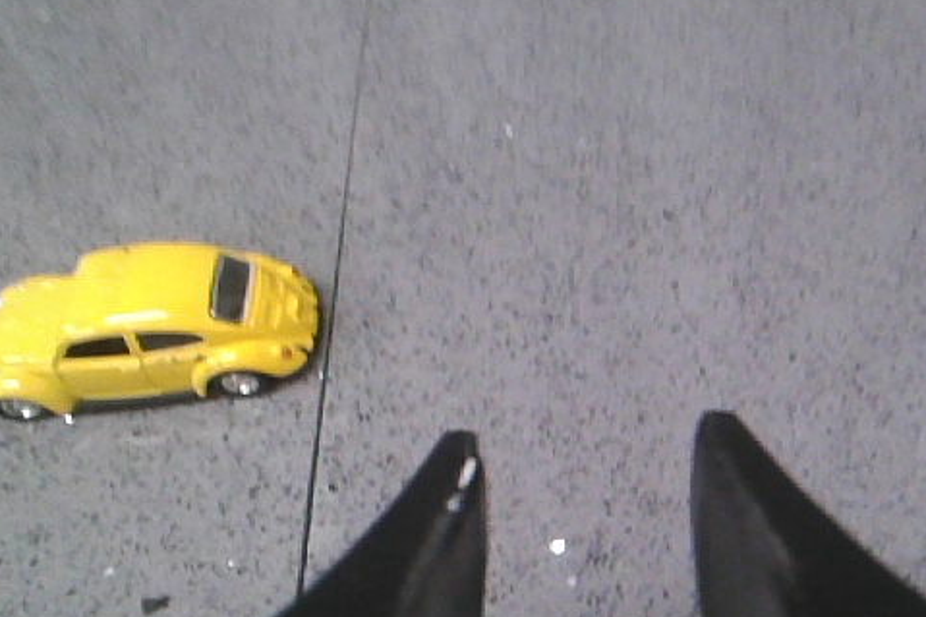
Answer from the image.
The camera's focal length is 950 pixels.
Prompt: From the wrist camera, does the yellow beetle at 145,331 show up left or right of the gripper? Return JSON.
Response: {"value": "left"}

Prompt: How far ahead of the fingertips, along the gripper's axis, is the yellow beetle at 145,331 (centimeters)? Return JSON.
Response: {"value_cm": 16.3}

